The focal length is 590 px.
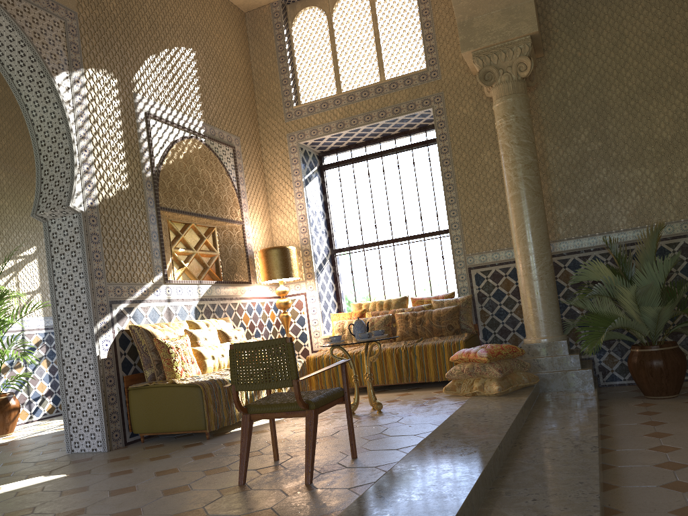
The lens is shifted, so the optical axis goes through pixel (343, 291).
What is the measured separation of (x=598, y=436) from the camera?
594 centimetres

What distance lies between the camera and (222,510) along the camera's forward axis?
441 centimetres

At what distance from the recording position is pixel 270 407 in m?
5.19

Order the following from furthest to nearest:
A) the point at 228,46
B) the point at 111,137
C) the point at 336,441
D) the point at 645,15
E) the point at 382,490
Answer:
the point at 228,46
the point at 645,15
the point at 111,137
the point at 336,441
the point at 382,490

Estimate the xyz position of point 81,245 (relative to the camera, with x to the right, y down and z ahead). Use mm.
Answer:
(-3390, -590, 7687)

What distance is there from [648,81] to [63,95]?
881 cm

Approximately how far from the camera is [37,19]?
296 inches

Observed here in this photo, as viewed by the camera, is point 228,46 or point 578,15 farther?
point 228,46

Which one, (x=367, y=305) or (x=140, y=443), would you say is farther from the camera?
(x=367, y=305)

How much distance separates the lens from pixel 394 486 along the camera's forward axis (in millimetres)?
4481

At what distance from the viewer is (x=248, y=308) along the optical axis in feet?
36.5

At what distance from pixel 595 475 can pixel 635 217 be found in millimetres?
6306

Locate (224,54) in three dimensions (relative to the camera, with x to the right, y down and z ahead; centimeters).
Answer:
(-232, -462, 1159)

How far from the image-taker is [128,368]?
812cm

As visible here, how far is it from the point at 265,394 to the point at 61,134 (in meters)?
4.46

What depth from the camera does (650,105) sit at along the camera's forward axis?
962 centimetres

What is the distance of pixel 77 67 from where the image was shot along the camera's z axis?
26.3ft

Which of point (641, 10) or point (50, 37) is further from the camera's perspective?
point (641, 10)

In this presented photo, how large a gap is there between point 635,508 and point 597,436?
5.24 feet

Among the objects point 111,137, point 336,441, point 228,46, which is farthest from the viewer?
point 228,46

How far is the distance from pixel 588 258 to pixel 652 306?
2.05m

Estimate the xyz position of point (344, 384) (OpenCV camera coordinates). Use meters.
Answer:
(0.00, 0.87, 5.55)

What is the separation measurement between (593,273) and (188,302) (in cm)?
628
